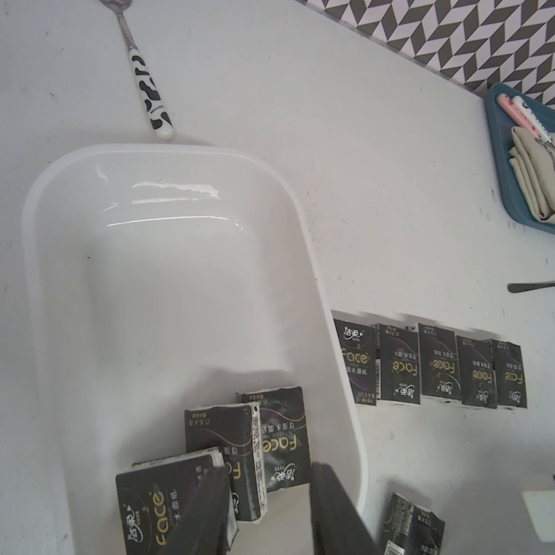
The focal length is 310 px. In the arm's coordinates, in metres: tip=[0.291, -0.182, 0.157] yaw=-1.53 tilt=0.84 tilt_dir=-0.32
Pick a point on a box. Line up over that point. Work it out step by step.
Box: pixel (282, 409)
Spot straight below the gripper: (171, 423)
Offset right in the image ~ 0.073 m
Offset up in the image ~ 0.008 m
Image right, in the arm's axes = (cos(yaw), sin(yaw)) = (cos(-1.53), sin(-1.53)) = (0.041, -0.999)
Image up, in the arm's axes = (-sin(yaw), cos(yaw)) = (0.999, 0.041)
Move = offset right * image right + offset up * image up = 0.073 * (0.041, -0.999) + 0.008 * (0.999, 0.041) = (0.011, -0.073) m
Target = tip + move = (0.291, -0.182) + (0.011, -0.073) = (0.302, -0.255) m
Length of the move = sqrt(0.011**2 + (-0.073)**2) = 0.074 m
Already lined up (within 0.02 m)? 0.074 >= 0.02, so no
